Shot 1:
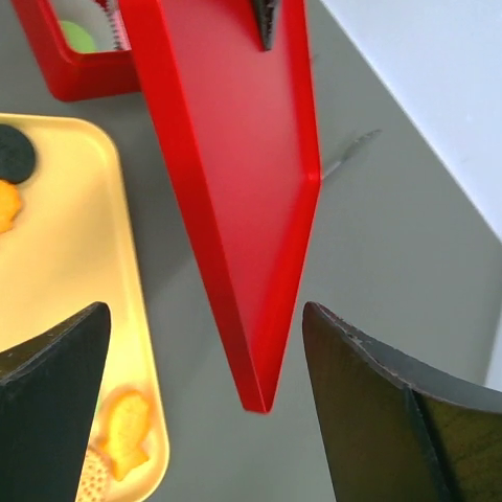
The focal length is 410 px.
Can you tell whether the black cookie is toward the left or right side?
left

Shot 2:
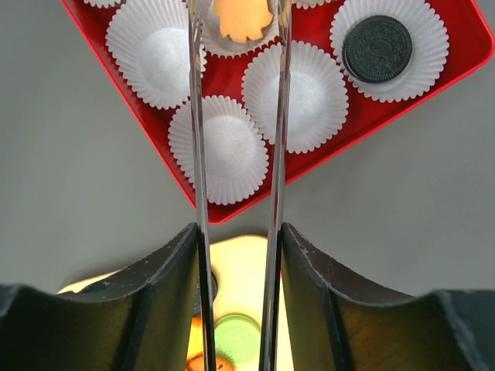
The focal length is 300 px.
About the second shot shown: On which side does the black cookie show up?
right

